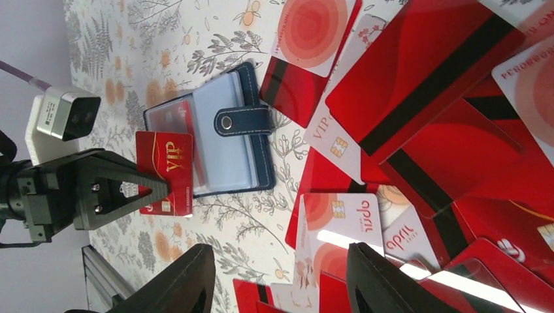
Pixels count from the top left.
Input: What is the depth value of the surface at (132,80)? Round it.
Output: ~37 cm
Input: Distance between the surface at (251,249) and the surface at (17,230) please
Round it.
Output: ~60 cm
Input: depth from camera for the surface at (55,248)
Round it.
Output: ~62 cm
